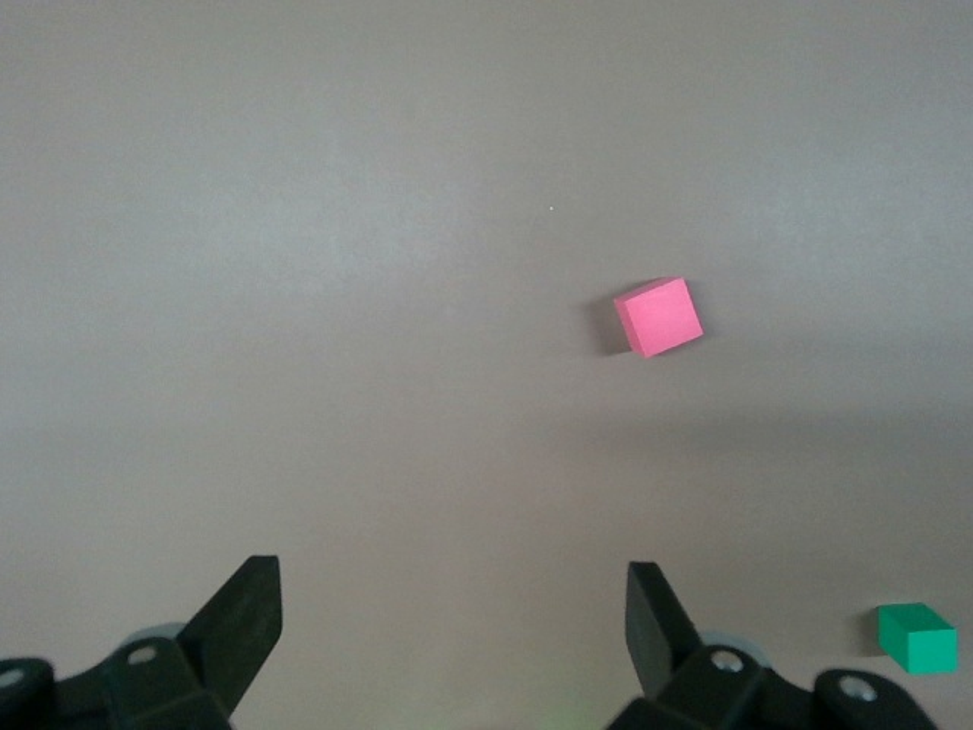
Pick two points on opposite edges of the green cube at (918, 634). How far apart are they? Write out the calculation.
True span ≈ 7.1 cm
Opposite edges: (918, 604), (918, 672)
Span in the image = 672 − 604 = 68 px
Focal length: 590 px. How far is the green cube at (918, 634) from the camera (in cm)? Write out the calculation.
Depth = focal length × true span ÷ span in the image = 590 × 7.1 ÷ 68 = 61.6 cm
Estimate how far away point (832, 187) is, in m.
0.59
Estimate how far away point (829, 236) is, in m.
0.60
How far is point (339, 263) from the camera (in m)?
0.62
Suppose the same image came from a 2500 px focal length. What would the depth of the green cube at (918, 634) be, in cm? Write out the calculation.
Depth = focal length × true span ÷ span in the image = 2500 × 7.1 ÷ 68 = 261.0 cm
